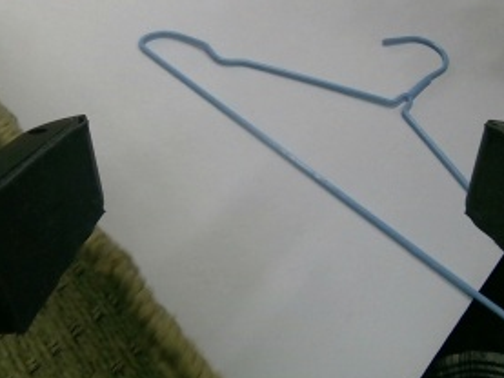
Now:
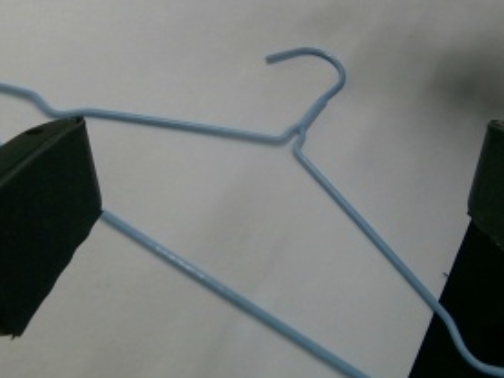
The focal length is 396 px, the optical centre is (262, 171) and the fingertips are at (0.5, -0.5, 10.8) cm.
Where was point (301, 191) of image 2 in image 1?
[406, 142]
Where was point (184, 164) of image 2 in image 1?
[315, 109]
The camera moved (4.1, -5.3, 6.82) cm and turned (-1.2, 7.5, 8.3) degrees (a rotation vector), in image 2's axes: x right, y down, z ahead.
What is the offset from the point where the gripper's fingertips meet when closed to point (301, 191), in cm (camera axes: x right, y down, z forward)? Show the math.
In image 1: (406, 142)
Lens distortion: small
Corrected for the turn = (406, 142) rotated by (1.2, -7.5, -8.3) degrees = (344, 119)
Shift in y = 119 - 191 = -72 px
Pixels from centre = 119 - 171 = -52 px
Depth = (focal length * move down - pixels from centre * move ahead) / shift = (396 * (-5.3) - (-52) * 6.82) / (-72) = (-2098.8 - (-354.64)) / (-72) = -1744.16 / (-72) = 24.2 cm
Right of the camera = (x - centre x) * depth / focal length = (301 - 262) * 24.2 / 396 = 2.4 cm
Down from the camera = (y - centre y) * depth / focal length = (191 - 171) * 24.2 / 396 = 1.2 cm
Offset = (right, down, depth) - fingertips = (2.4, 1.2, 24.2) - (0.5, -0.5, 10.8) = (1.9, 1.7, 13.4) cm
Between the fingers? no
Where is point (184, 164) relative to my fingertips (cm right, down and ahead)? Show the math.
In image 1: (315, 109)
Lens distortion: small
Corrected for the turn = (315, 109) rotated by (1.2, -7.5, -8.3) degrees = (253, 98)
Shift in x = 253 - 184 = 69 px
Pixels from centre = 253 - 262 = -9 px
Depth = (focal length * move right - pixels from centre * move ahead) / shift = (396 * 4.1 - (-9) * 6.82) / 69 = (1623.6 - (-61.38)) / 69 = 1684.98 / 69 = 24.4 cm
Right of the camera = (x - centre x) * depth / focal length = (184 - 262) * 24.4 / 396 = -4.8 cm
Down from the camera = (y - centre y) * depth / focal length = (164 - 171) * 24.4 / 396 = -0.4 cm
Offset = (right, down, depth) - fingertips = (-4.8, -0.4, 24.4) - (0.5, -0.5, 10.8) = (-5.3, 0.1, 13.6) cm
Between the fingers? no
